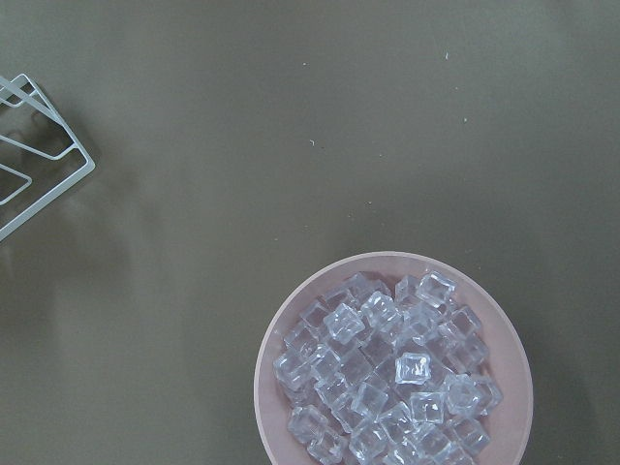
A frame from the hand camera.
Depth estimate for pixel column 240, row 166, please.

about 45.5 centimeters

Is pixel column 283, row 15 less than 20 centimeters out from the lens?

no

Guess how far pixel column 55, row 374 is from the lens.

about 43.1 centimeters

camera to pixel column 366, row 231 distance pls

about 43.7 centimeters

Tell me if pixel column 540, row 46 is beyond 20 centimeters from the camera.

yes

What's the length of the vector from pixel column 283, row 15 to pixel column 120, row 123?

about 20.6 centimeters

What's the range from the camera to pixel column 120, row 123?

about 46.9 centimeters

Quick one: depth of pixel column 221, row 350?

about 42.7 centimeters

